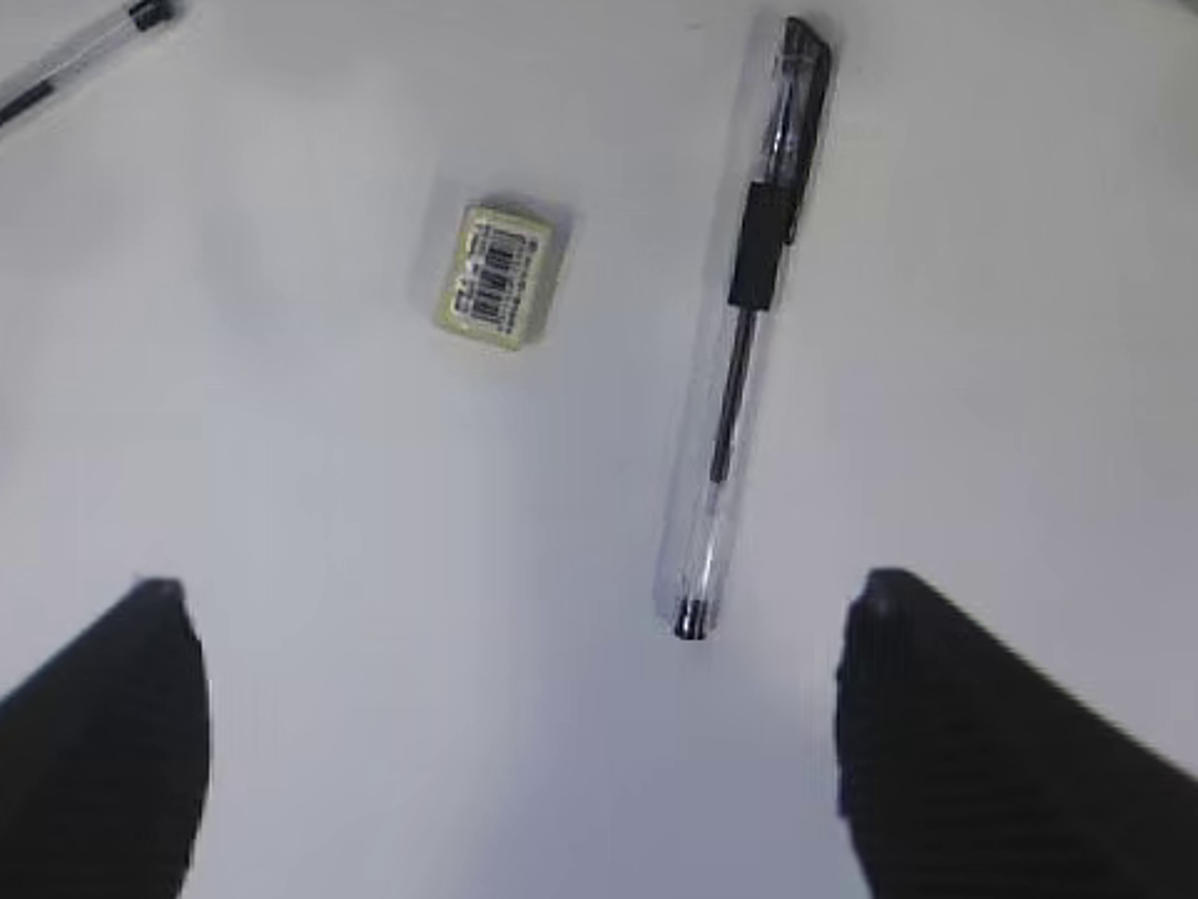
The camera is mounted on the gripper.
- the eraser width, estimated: 1 inch
